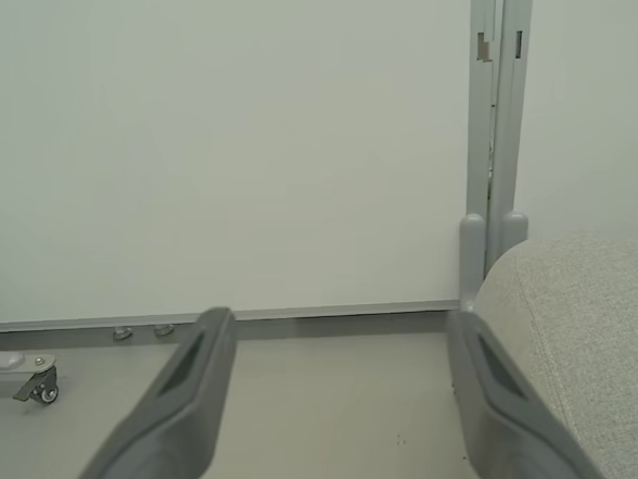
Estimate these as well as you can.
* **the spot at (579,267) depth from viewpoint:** 46 centimetres
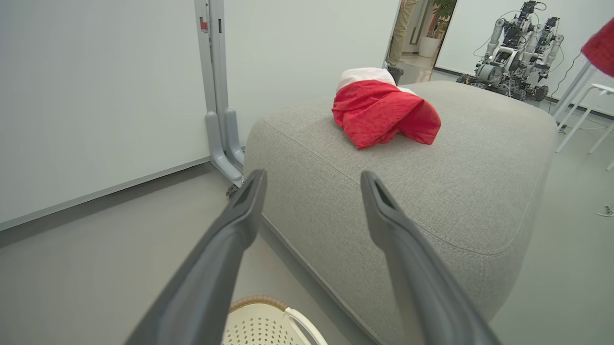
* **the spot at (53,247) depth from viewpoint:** 54 centimetres
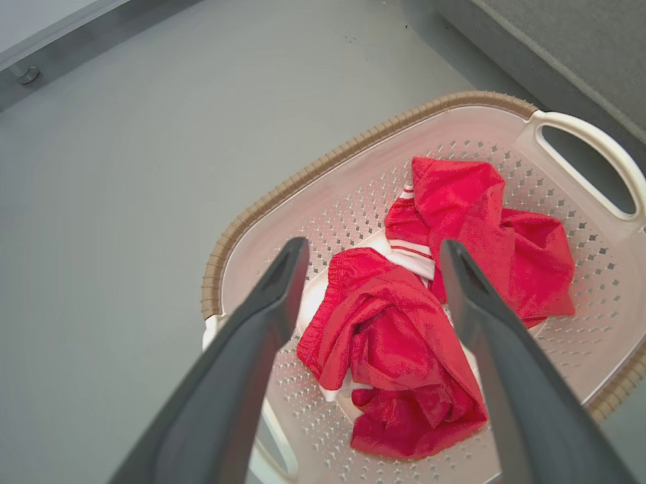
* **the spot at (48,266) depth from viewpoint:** 47 centimetres
